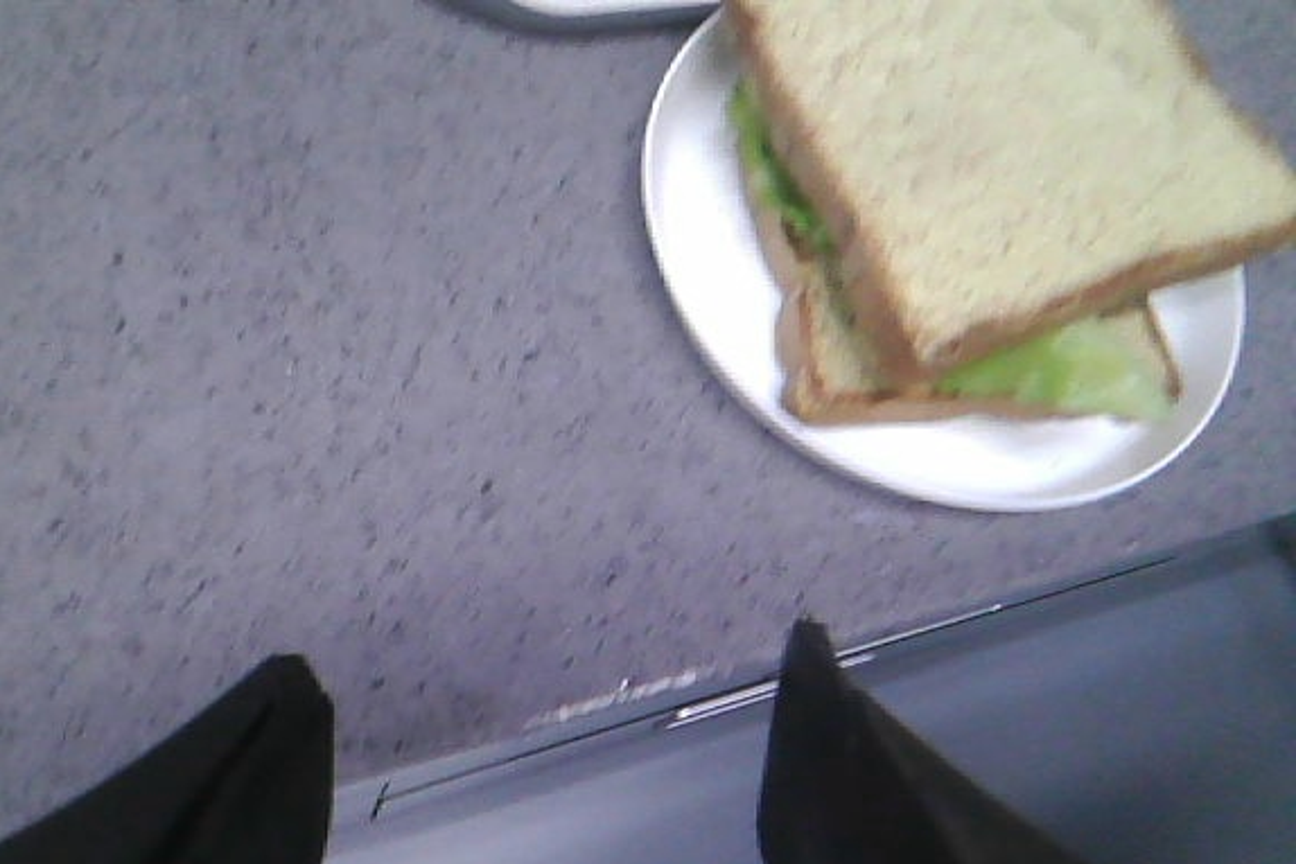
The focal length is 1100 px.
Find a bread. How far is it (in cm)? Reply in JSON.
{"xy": [1017, 168], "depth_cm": 27.2}
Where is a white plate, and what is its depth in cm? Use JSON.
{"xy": [987, 463], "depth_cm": 31.0}
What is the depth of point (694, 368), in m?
0.31
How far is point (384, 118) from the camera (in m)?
0.32
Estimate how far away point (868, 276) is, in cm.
26.7
